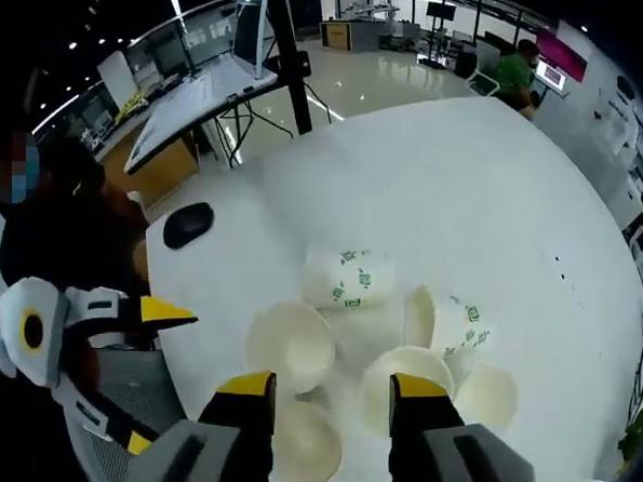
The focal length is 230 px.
What is the distance between the camera and the point at (291, 343)?
16.4 cm

Could you estimate how far the point at (481, 309) is from the camera?
17.3 cm

does the camera sit more than 20 cm from the point at (155, 238)
(yes/no)
yes

